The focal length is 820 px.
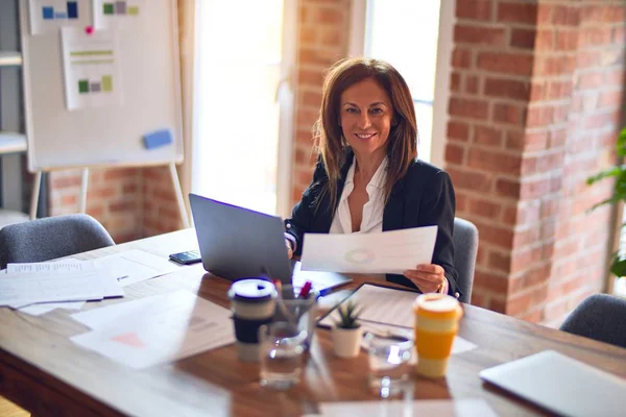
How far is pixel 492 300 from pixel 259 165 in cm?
140

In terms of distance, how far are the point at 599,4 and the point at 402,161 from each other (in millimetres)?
1272

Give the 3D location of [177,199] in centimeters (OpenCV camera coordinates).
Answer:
(-62, -4, 377)

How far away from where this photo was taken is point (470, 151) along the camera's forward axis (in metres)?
2.96

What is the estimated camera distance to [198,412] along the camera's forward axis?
1.38 m

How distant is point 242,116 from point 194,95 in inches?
10.3

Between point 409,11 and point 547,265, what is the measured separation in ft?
3.70

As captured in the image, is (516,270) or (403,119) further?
(516,270)

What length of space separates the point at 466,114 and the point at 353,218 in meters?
0.82

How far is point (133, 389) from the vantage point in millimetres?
1453

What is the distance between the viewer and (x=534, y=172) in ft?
9.53

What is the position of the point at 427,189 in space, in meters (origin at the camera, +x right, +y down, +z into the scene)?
(0.31, -0.05, 2.23)

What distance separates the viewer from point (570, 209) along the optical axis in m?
3.20

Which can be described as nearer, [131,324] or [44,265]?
[131,324]

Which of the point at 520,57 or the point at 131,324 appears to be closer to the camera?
the point at 131,324

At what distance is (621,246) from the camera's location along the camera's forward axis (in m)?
3.45

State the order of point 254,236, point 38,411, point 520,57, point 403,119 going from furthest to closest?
point 520,57, point 403,119, point 254,236, point 38,411

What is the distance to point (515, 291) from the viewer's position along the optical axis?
9.78ft

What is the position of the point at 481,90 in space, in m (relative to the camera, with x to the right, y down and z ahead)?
(0.60, -0.42, 2.90)

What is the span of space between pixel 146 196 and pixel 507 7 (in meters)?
2.33

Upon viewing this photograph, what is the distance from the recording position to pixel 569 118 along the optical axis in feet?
9.99

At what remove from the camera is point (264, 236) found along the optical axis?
72.7 inches

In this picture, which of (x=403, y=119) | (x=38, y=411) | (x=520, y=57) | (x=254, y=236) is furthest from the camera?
(x=520, y=57)
